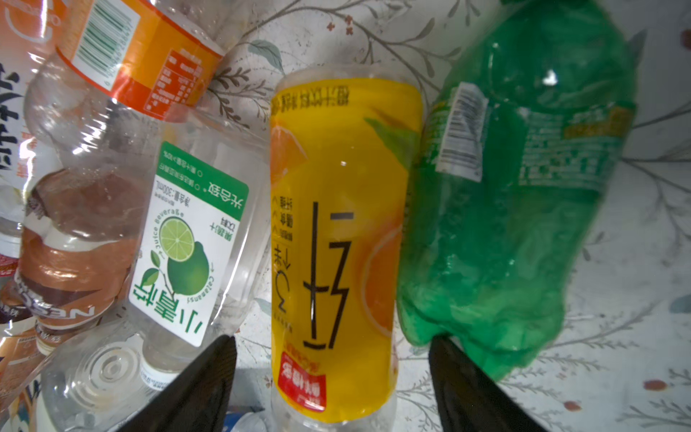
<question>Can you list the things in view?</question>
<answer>Several plastic drink bottles, a patterned surface beneath them, and two dark gripper fingers are in view.</answer>
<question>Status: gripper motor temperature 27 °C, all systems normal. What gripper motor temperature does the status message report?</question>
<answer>The status message reports a gripper motor temperature of 27 °C.</answer>
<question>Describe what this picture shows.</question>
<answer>A gripper's dark fingers reach toward a group of plastic drink bottles, including a yellow-labelled one and a green one, lying on a light surface with a leafy branch pattern.</answer>
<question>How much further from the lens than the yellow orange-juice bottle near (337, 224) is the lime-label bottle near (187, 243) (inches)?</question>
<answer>1.7 inches</answer>
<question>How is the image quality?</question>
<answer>The picture is fairly clear and adequately lit, though a little soft, with the gripper fingers dark and blurry.</answer>
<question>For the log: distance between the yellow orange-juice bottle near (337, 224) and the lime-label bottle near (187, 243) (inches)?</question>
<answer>3.5 inches</answer>
